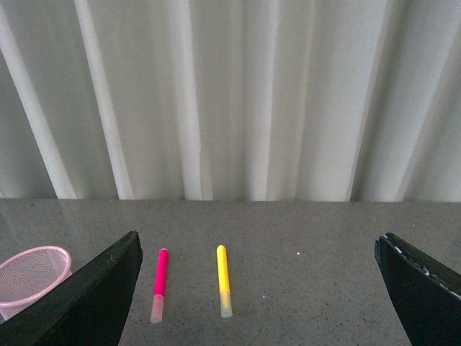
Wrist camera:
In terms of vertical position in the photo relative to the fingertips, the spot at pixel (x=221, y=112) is further up.
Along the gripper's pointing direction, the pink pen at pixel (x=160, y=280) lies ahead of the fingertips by 22.1cm.
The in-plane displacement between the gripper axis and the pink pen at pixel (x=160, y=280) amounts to 11.5cm left and 28.6cm down.
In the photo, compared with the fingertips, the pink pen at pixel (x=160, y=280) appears lower.
